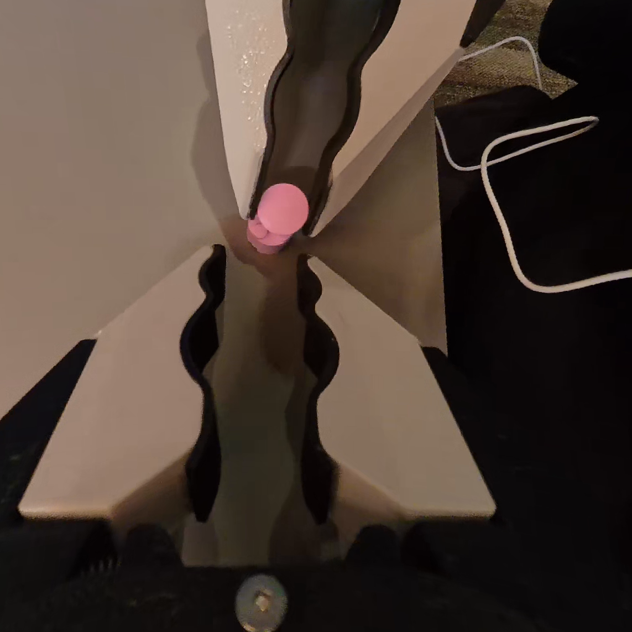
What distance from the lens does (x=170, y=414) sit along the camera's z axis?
3.01 inches

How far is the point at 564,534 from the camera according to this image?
0.066 metres

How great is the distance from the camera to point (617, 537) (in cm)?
13.9

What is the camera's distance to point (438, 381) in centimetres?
8.9

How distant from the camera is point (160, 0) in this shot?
6.45 inches

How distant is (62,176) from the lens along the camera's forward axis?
0.470 ft

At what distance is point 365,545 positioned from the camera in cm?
6.1

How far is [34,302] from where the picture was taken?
0.134m

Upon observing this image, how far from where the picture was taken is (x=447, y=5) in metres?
0.110

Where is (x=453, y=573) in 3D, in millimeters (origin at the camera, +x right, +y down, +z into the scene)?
(17, 33, 60)

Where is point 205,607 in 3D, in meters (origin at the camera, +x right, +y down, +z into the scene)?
(-0.013, 0.032, 0.050)

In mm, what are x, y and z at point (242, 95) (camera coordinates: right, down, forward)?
(-21, -59, 116)
